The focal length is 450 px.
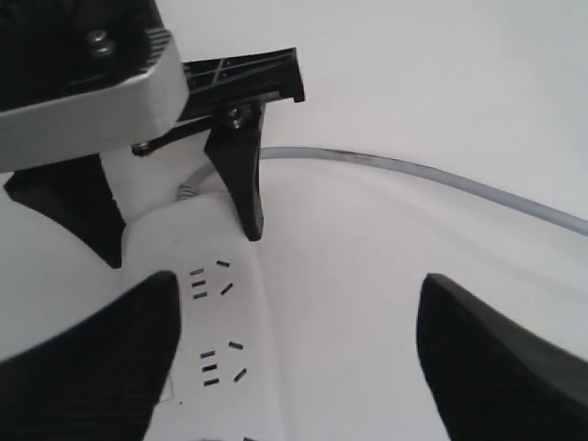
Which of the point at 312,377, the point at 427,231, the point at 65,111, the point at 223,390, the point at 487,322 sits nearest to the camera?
the point at 487,322

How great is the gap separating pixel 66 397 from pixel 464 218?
239mm

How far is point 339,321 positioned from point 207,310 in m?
0.072

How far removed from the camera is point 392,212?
27.1 centimetres

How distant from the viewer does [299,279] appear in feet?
0.858

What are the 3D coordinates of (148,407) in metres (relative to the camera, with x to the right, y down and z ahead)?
(-0.032, 0.046, 0.101)

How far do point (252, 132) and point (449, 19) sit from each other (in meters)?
0.200

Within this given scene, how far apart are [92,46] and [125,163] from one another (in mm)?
194

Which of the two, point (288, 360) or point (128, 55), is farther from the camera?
point (288, 360)

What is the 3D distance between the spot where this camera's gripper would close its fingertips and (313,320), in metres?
0.135

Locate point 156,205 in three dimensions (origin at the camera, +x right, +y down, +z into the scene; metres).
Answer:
(-0.088, 0.003, 0.295)

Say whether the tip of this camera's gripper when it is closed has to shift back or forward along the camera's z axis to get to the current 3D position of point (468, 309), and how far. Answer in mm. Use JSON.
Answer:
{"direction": "back", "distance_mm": 24}

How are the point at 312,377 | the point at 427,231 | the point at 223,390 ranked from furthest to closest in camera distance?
1. the point at 427,231
2. the point at 312,377
3. the point at 223,390

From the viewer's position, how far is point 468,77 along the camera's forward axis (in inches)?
11.76

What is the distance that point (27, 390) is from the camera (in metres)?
0.061

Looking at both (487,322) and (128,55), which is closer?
(487,322)

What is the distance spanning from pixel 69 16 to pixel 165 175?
18.0 centimetres

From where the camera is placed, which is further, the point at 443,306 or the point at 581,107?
the point at 581,107

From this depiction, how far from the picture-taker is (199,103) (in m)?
0.193

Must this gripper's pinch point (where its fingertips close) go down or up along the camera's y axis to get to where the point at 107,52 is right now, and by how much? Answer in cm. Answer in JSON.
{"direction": "up", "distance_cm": 7.4}

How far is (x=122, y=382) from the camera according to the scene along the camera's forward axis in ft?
0.284

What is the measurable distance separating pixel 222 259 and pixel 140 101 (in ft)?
0.427

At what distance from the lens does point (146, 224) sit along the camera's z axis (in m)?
0.254

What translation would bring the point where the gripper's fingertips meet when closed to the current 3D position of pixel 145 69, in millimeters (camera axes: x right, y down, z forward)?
(-40, -69, 0)

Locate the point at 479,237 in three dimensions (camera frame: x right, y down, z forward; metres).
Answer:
(0.105, 0.021, 0.258)

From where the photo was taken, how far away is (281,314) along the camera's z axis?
255mm

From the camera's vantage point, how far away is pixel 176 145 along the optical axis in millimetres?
310
